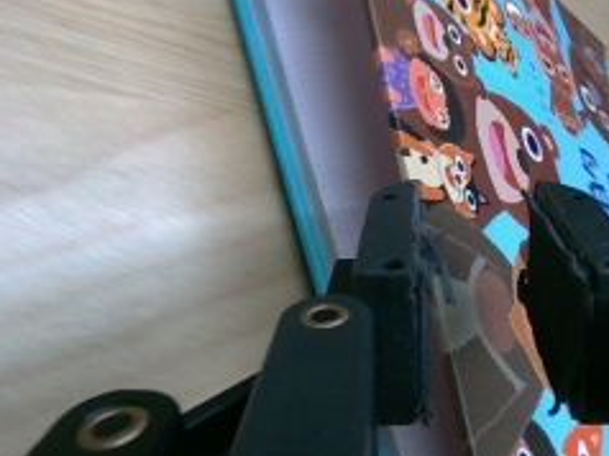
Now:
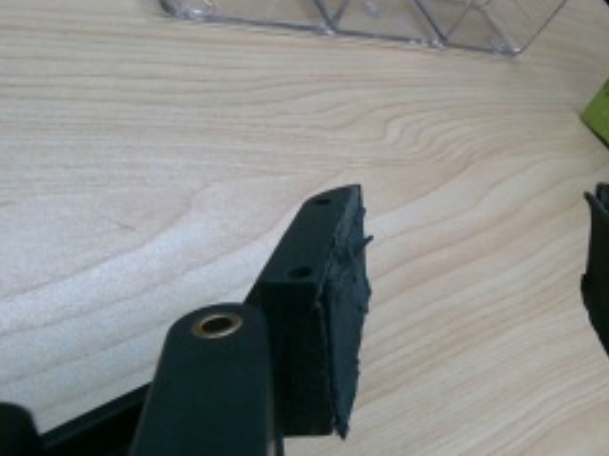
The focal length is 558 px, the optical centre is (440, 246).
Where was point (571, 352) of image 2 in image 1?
hidden
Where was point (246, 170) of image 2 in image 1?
[46, 69]
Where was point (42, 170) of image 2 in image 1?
out of view
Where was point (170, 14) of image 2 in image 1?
out of view
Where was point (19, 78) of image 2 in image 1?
out of view
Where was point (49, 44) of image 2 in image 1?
out of view
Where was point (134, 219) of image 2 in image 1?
out of view
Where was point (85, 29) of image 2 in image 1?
out of view
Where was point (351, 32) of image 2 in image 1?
out of view
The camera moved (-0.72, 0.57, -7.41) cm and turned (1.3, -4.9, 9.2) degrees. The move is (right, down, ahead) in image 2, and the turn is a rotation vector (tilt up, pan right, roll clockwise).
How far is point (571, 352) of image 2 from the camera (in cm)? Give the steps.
In image 1: hidden, so can't triangulate
Depth ≈ 24.0 cm
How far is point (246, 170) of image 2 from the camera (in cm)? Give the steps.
In image 1: (46, 69)
Lens distortion: small
Corrected for the turn = (46, 69) rotated by (-1.3, 4.9, -9.2) degrees = (95, 150)
Disparity in x = 95 - 246 = -151 px
Pixels from centre = 95 - 440 = -345 px
Depth = (focal length · move right - pixels from centre · move ahead) / disparity = (558 · (-0.72) - (-345) · (-7.41)) / (-151) = (-401.76 - 2556.45) / (-151) = -2958.21 / (-151) = 19.6 cm
